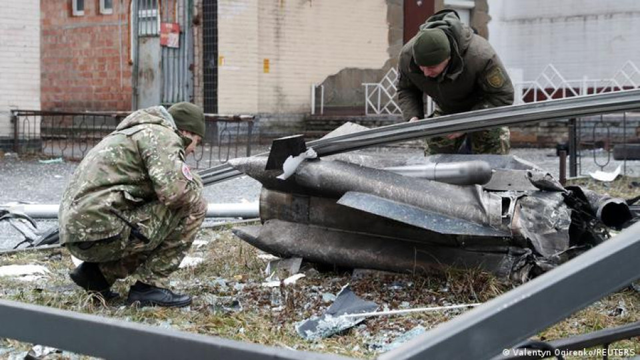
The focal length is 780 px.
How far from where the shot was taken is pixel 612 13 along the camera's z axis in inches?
791

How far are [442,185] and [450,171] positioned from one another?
0.12m

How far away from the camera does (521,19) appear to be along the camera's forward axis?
69.9 feet

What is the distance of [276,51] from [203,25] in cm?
173

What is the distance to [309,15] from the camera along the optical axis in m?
17.5

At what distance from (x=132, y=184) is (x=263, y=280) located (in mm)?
1106

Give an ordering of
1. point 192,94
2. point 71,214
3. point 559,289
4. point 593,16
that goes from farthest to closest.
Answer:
point 593,16 → point 192,94 → point 71,214 → point 559,289

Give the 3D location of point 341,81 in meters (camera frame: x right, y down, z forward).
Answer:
(0.51, -2.32, 18.30)

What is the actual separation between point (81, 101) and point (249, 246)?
42.5 ft

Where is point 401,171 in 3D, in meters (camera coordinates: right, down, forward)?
(0.48, -0.05, 4.65)

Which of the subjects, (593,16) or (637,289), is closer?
(637,289)

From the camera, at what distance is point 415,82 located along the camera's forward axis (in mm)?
5832

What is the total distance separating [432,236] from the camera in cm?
440

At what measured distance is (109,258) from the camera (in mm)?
4070

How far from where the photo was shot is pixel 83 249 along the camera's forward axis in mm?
4008

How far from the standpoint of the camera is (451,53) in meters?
5.28

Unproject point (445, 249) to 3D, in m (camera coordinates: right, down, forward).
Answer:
(0.71, 0.40, 4.45)

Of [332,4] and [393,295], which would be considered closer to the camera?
[393,295]

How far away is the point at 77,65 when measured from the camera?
17453 millimetres

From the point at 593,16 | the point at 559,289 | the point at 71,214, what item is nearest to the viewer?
the point at 559,289

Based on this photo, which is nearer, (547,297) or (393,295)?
(547,297)

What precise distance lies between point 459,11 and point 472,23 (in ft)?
1.52

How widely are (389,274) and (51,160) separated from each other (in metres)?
9.75
